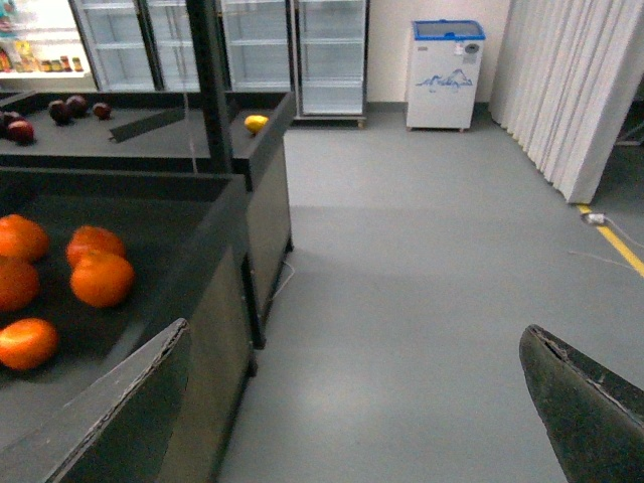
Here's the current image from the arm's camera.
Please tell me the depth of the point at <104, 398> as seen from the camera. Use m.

The depth is 0.071 m.

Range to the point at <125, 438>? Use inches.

Around 2.8 in.

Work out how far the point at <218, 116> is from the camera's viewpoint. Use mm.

About 935 mm from the camera.

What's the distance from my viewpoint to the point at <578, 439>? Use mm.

It's 80 mm away.

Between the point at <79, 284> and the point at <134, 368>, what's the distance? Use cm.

Approximately 72.8 cm.

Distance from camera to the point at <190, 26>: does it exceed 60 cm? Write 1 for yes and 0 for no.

1

